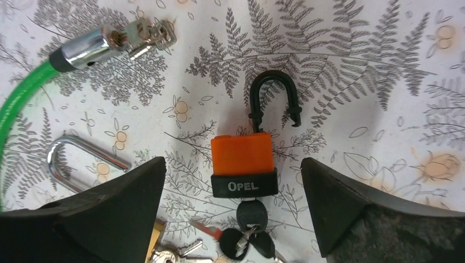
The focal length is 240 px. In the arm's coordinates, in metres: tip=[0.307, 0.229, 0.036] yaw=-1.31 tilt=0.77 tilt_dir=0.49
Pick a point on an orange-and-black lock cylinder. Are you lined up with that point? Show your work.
Orange-and-black lock cylinder: at (244, 177)
Spot straight below the gripper: (236, 159)
Gap right in the image ≈ 0.006 m
Gap up in the image ≈ -0.011 m
Image right, in the arm's axes = (cos(yaw), sin(yaw)) = (cos(-1.31), sin(-1.31)) = (0.258, -0.966)
Image up, in the arm's axes = (-sin(yaw), cos(yaw)) = (0.966, 0.258)
Move = gap right × image right + gap up × image up = 0.006 × (0.258, -0.966) + (-0.011) × (0.966, 0.258) = (-0.009, -0.009) m
Goal = tip + move = (0.307, 0.229) + (-0.009, -0.009) = (0.298, 0.220) m
Distance to move = √((-0.009)² + (-0.009)²) = 0.013 m
Lined up (within 0.02 m)? 0.013 < 0.02, so yes
